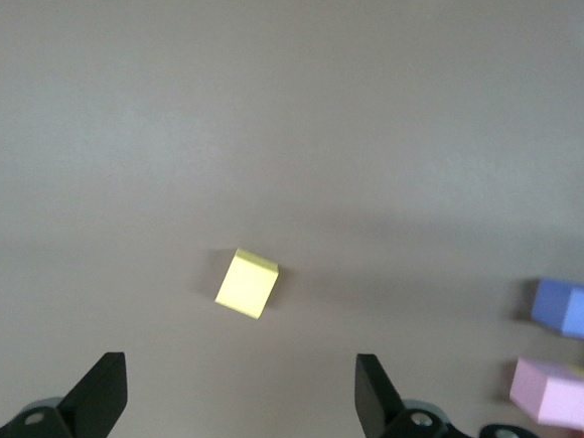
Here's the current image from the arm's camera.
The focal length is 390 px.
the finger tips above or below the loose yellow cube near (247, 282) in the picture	below
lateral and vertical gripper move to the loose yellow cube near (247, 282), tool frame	left by 1.3 cm, then down by 3.4 cm
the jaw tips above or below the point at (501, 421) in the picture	above
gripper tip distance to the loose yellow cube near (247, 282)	32.9 cm
